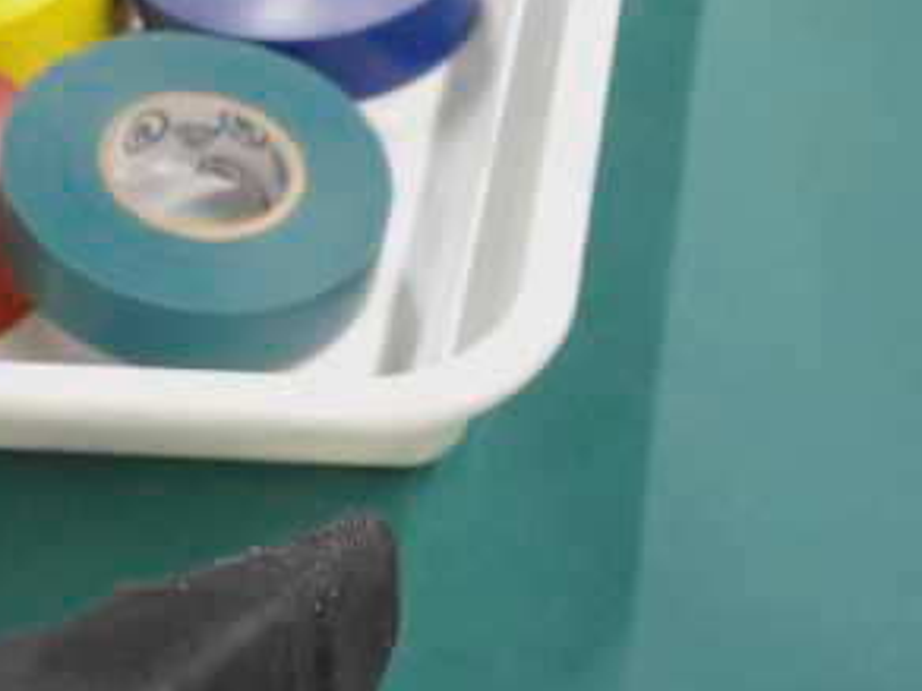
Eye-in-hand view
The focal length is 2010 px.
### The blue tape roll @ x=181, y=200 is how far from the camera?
In camera coordinates, the blue tape roll @ x=181, y=200 has a depth of 0.387 meters.

